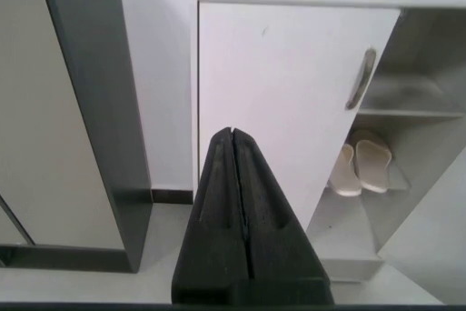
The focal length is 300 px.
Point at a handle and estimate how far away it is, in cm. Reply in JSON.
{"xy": [369, 59], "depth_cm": 38.6}
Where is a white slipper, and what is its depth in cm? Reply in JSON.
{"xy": [373, 157], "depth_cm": 73.4}
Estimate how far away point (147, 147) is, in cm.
91.3
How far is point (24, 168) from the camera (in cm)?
57.9
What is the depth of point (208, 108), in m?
0.45
